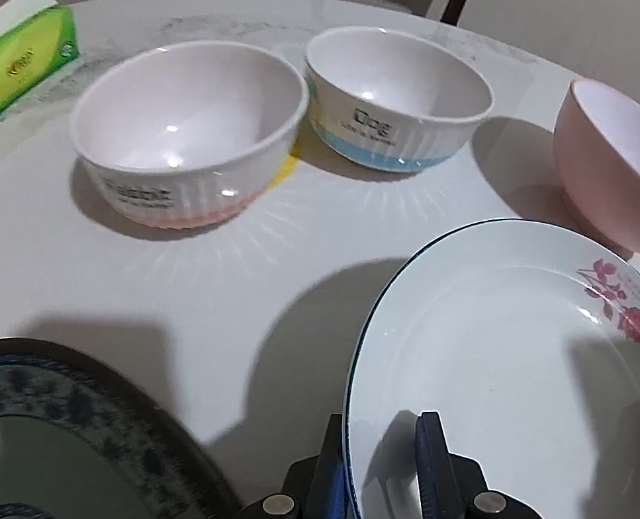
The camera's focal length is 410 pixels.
**Quick one: depth of pixel (106, 152)? Tell me briefly.**
Approximately 18.4 cm.

**Quick one: depth of pixel (210, 479)? Tell me briefly.**
Approximately 11.6 cm.

**Quick one: depth of pixel (482, 2)? Tell me briefly.**
Approximately 88.2 cm.

**Quick one: depth of pixel (276, 111)? Tell me briefly.**
Approximately 20.9 cm.

**Quick one: depth of pixel (323, 424)? Tell me briefly.**
Approximately 15.6 cm.

